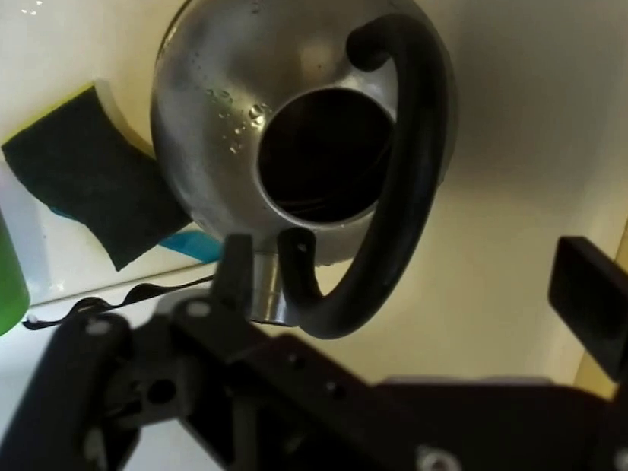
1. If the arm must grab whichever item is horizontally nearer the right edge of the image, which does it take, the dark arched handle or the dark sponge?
the dark arched handle
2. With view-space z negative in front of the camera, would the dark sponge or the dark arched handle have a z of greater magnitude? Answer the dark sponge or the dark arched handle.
the dark sponge
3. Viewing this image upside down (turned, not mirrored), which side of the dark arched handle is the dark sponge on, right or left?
right
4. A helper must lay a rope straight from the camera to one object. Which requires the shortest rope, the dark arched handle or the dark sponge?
the dark arched handle
